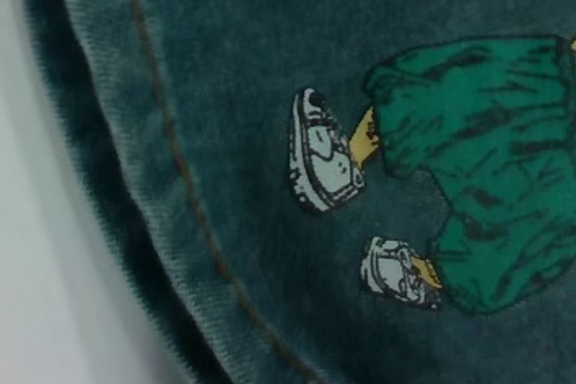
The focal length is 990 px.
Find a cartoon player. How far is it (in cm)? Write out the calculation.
Location: (554, 142)
Endpoints: (488, 38), (546, 281)
Span in the image = √((546 - 488)² + (281 - 38)²) = 250 px
Physical span ≈ 5.6 cm
Depth = focal length × physical span / span in the image = 990 × 5.6 / 250 = 22.2 cm
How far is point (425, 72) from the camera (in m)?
0.214
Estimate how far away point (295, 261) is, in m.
0.195
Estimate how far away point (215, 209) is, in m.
0.186
